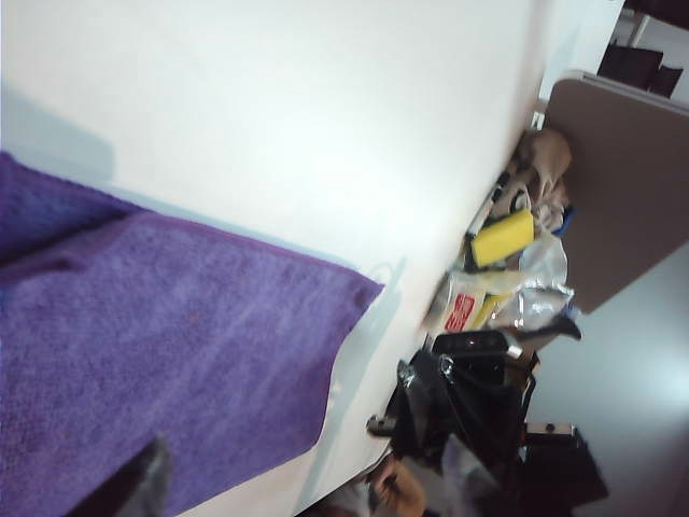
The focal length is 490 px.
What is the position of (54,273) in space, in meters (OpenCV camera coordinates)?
(-0.078, 0.003, 0.129)

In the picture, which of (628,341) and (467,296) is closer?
(467,296)

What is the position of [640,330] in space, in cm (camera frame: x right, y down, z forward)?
(164.8, 40.5, 282.9)

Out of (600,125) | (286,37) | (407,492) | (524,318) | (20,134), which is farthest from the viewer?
(407,492)

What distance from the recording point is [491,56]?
1.447ft

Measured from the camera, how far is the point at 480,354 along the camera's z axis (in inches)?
16.84

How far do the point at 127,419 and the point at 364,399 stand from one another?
493mm

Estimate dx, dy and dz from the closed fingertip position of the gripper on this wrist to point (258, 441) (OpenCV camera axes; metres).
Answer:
(-0.057, 0.088, 0.247)

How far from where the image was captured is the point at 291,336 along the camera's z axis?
12.38 inches

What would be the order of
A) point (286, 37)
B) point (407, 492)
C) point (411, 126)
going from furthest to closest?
point (407, 492)
point (411, 126)
point (286, 37)

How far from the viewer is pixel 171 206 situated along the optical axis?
0.556 ft

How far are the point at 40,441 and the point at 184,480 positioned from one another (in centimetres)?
13.2

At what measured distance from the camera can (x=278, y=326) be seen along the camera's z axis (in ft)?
0.940

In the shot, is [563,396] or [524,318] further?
[563,396]

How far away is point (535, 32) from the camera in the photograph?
1.808 ft

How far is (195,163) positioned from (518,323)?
2.712 ft

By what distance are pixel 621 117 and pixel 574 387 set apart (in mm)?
2619

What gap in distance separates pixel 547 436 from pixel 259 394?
0.214 m

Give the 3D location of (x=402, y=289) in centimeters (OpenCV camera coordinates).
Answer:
(5.5, 3.3, 55.6)

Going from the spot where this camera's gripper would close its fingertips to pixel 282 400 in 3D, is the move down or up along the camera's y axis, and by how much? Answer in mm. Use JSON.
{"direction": "down", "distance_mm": 63}

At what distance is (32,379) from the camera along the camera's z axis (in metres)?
0.137

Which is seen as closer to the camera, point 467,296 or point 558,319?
point 467,296

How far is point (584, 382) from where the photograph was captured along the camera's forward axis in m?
2.935

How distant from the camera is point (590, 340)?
291.5cm

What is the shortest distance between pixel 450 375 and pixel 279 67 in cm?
25.1

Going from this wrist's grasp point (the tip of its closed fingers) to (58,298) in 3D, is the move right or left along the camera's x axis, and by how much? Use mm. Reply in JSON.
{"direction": "left", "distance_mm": 70}

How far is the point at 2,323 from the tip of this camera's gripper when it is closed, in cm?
8.5
